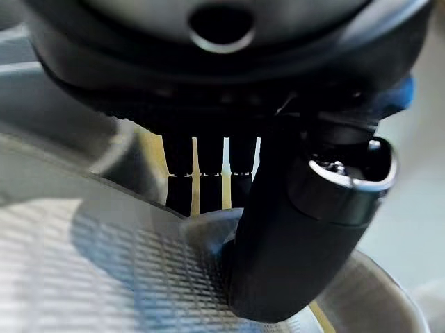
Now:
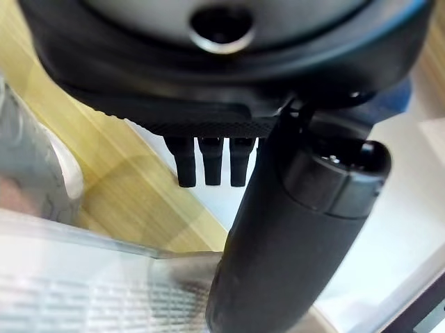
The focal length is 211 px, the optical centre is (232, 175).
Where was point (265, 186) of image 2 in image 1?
on the gripper
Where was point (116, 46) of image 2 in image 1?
on the gripper
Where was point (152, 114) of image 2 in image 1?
on the gripper
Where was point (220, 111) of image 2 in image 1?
on the gripper
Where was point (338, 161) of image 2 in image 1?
on the gripper
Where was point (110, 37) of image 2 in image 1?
on the gripper
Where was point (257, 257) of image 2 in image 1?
on the gripper
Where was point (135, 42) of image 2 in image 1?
on the gripper
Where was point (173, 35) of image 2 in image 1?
on the gripper
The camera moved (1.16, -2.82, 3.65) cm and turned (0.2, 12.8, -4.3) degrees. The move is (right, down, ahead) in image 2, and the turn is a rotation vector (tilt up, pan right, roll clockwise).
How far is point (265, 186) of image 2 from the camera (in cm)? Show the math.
In image 1: it moves with the camera, so can't triangulate
Depth by eye ≈ 6.1 cm
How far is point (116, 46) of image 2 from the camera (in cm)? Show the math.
In image 1: it moves with the camera, so can't triangulate
Depth by eye ≈ 4.3 cm
